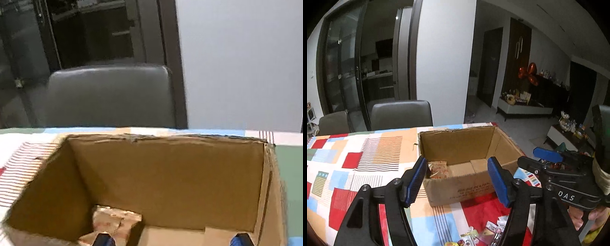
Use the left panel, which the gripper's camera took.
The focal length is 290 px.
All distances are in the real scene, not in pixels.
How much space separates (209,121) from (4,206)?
115.5 centimetres

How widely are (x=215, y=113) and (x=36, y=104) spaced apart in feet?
3.911

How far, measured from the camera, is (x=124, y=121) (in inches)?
27.19

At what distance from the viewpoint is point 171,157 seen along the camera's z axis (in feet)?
0.998

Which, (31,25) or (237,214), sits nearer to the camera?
(237,214)

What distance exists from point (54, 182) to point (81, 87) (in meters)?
0.460

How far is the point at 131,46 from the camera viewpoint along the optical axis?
11.225 feet

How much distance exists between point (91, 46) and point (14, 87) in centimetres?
188.3

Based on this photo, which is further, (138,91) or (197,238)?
(138,91)

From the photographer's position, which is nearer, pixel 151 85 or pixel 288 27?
pixel 151 85

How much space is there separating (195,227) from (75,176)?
0.550ft

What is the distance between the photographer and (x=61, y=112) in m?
0.751

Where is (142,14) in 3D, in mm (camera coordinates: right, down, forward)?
(-53, -589, 1474)

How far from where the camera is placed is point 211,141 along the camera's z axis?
0.930 ft

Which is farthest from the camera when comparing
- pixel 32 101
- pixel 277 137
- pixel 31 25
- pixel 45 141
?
pixel 32 101

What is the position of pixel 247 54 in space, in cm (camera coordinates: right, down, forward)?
(42.5, -31.8, 122.9)

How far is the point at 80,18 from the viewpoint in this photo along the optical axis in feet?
11.041

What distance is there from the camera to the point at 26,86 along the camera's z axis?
1792 millimetres

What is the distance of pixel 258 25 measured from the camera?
45.14 inches

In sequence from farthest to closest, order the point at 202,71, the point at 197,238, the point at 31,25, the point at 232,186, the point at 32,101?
the point at 32,101 → the point at 31,25 → the point at 202,71 → the point at 197,238 → the point at 232,186

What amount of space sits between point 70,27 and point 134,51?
202.8 centimetres

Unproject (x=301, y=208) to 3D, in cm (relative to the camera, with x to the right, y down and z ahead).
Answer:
(21.8, 12.0, 36.3)

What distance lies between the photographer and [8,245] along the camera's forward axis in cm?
38.4
